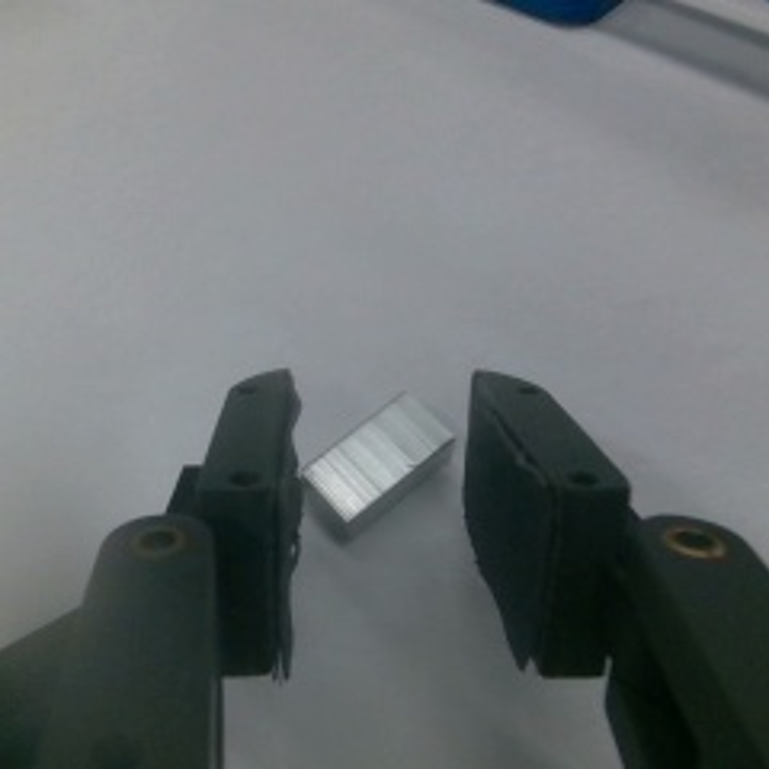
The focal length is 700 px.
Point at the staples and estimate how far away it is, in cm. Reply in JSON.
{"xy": [376, 466], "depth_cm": 11.6}
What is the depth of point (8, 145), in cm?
18.1
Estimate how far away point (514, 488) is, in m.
0.08
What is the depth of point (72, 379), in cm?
13.9
